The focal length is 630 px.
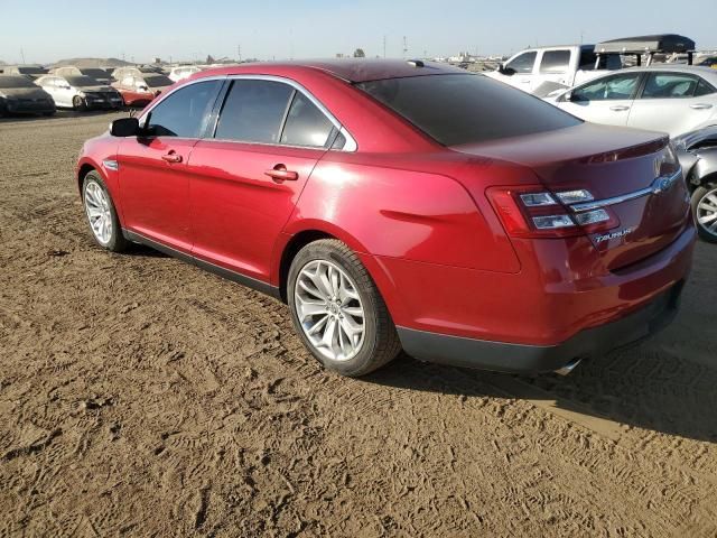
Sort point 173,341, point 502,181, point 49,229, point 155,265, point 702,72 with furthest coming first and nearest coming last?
1. point 702,72
2. point 49,229
3. point 155,265
4. point 173,341
5. point 502,181

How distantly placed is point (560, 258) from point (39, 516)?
2.16 metres

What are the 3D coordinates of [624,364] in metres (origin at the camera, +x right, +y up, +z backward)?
(1.40, -0.50, -3.32)

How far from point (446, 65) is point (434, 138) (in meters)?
1.51

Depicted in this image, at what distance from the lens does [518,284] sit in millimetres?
2469

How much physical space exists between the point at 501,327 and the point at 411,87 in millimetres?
1480

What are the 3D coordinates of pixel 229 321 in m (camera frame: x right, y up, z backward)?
(-0.83, -0.33, -4.02)

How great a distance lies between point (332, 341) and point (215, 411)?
2.28 ft

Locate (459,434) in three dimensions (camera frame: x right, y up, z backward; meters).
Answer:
(0.45, -0.73, -2.79)

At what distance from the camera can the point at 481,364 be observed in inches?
107

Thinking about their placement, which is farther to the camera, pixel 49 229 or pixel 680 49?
pixel 680 49

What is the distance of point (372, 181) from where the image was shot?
111 inches

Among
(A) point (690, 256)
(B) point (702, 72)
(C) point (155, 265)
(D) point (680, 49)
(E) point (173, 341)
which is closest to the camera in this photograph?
(A) point (690, 256)

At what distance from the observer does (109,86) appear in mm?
26406

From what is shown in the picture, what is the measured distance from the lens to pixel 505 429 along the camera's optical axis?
2.81 m

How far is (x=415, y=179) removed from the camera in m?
2.68

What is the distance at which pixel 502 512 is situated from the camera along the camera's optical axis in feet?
7.54

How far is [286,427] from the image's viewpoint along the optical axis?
2.85 metres

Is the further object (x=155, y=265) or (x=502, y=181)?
(x=155, y=265)

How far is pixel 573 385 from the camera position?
315 cm

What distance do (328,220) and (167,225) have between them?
1852mm

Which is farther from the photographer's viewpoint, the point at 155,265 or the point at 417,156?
the point at 155,265

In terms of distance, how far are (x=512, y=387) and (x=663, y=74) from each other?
25.2 feet
